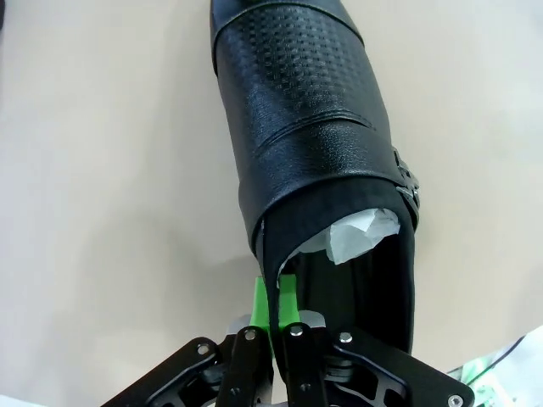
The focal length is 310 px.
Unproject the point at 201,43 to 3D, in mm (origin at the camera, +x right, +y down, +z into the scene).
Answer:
(-45, -104, 171)

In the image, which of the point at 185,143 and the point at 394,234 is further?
the point at 185,143

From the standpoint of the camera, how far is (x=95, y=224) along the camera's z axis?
0.194 meters

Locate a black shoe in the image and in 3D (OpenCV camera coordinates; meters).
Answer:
(310, 144), at (0.013, -0.022, 0.106)

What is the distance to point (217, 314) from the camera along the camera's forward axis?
206 mm

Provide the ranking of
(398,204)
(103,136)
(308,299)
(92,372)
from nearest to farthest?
(398,204) → (308,299) → (103,136) → (92,372)

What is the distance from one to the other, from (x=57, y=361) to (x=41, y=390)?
80 millimetres

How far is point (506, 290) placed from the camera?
20.4 cm

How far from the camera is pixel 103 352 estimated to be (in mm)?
217

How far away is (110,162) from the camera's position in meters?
0.186

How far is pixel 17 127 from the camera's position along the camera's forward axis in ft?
0.588

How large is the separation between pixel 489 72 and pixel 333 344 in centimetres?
21.5

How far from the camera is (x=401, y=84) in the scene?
0.175 meters

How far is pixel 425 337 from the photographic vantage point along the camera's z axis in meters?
0.211

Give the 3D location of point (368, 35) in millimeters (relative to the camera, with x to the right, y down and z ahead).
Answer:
(61, -111, 169)

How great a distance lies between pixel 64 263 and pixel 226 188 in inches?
5.74

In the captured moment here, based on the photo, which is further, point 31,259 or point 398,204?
point 31,259

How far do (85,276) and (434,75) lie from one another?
11.46 inches
